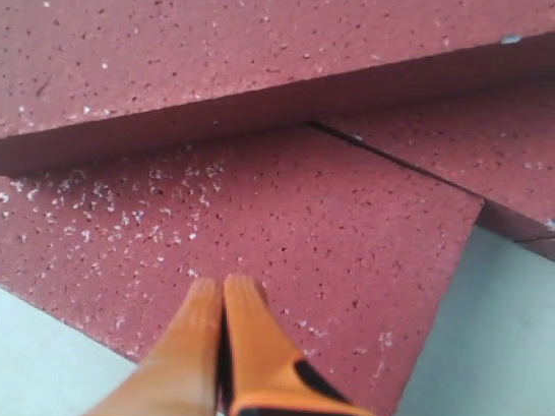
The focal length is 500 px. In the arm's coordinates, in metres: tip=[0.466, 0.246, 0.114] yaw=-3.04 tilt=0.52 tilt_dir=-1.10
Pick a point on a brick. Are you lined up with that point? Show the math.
Brick: at (61, 62)
Going straight down, the gripper lands at: (263, 286)
Gap right in the image ≈ -0.065 m
Gap up in the image ≈ 0.077 m
Image right, in the arm's axes = (cos(yaw), sin(yaw)) = (cos(-3.04), sin(-3.04)) = (-0.995, -0.101)
Image up, in the arm's axes = (-sin(yaw), cos(yaw)) = (0.101, -0.995)
Move = gap right * image right + gap up * image up = -0.065 * (-0.995, -0.101) + 0.077 * (0.101, -0.995) = (0.072, -0.070) m
New position = tip + move = (0.466, 0.246) + (0.072, -0.070) = (0.538, 0.176) m
Length of the move = sqrt(0.072^2 + (-0.070)^2) = 0.100 m
Lined up (within 0.02 m)? 0.100 >= 0.02, so no
